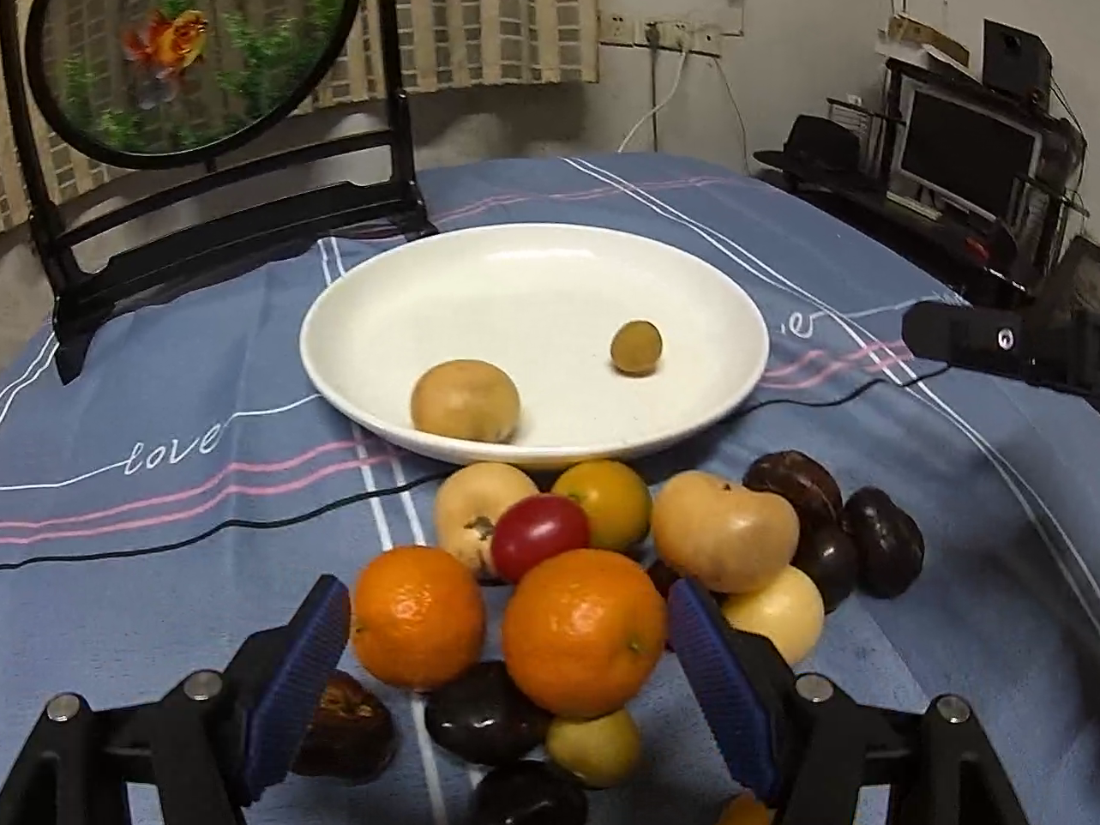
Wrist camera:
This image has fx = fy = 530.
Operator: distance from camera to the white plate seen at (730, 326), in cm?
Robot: 28.0 cm from the camera.
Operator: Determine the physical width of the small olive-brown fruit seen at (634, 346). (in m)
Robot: About 0.027 m across.
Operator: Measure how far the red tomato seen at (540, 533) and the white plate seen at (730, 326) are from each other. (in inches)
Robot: That's roughly 7.8 in.
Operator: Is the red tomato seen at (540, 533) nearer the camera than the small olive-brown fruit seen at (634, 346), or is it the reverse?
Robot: Looks like the red tomato.
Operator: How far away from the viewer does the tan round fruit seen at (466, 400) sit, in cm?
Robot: It's roughly 21.0 cm from the lens.
